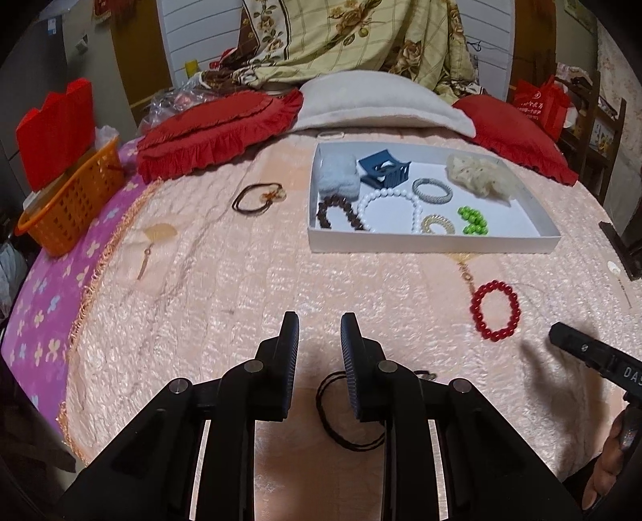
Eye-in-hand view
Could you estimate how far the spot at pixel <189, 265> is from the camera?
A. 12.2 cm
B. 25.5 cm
B. 25.5 cm
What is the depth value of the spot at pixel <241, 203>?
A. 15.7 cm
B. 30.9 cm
B. 30.9 cm
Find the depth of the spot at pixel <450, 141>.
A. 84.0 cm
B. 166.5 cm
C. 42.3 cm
C. 42.3 cm
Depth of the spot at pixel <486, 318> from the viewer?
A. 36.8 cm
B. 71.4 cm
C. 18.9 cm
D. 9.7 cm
C. 18.9 cm
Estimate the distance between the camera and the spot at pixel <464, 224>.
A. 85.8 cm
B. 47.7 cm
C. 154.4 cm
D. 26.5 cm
D. 26.5 cm
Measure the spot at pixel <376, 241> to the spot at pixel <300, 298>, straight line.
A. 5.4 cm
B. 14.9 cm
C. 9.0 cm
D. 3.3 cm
C. 9.0 cm
